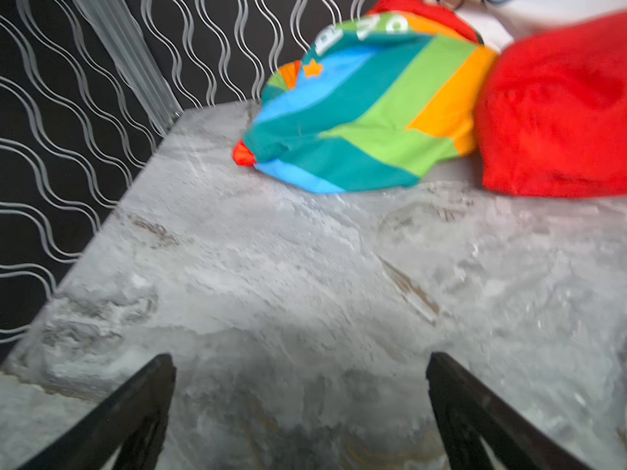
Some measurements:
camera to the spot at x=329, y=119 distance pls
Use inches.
9 inches
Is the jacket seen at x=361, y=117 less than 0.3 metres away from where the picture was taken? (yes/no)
yes
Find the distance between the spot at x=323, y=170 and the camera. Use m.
0.22 metres
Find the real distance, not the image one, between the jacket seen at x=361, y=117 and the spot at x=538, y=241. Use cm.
15 centimetres
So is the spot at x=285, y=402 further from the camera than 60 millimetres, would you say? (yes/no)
yes
